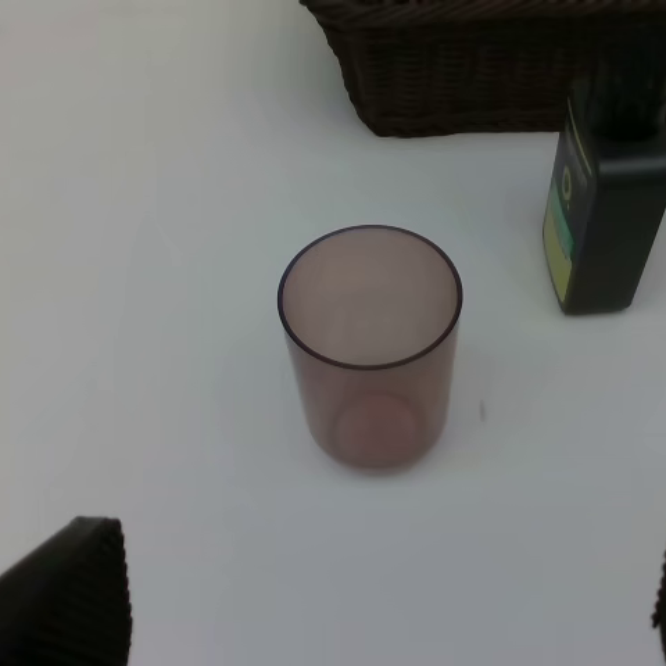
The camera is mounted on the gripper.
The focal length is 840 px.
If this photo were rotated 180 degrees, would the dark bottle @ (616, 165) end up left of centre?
yes

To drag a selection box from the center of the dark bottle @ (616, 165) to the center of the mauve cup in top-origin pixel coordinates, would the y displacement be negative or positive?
positive

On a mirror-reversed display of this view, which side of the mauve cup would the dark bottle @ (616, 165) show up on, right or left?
left

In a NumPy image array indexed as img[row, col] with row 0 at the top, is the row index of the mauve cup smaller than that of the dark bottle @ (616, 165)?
no

